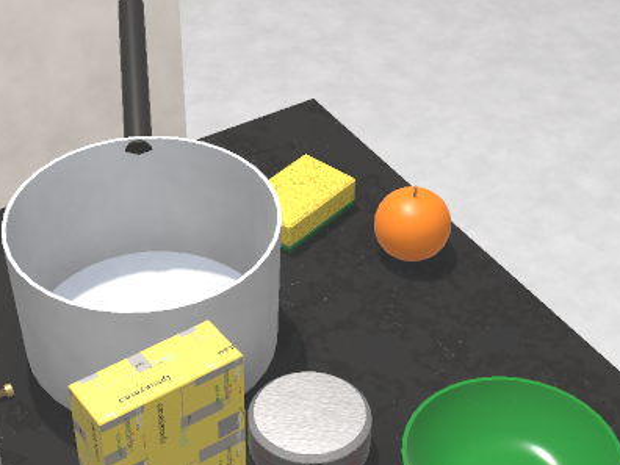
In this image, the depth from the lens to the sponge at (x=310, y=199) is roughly 1097 millimetres.
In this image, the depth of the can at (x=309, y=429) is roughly 893 millimetres.
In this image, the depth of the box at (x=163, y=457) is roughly 765 millimetres.
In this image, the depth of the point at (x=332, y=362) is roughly 992 millimetres.
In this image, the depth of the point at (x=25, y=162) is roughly 1491 millimetres.
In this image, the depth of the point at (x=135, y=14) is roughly 1105 millimetres.
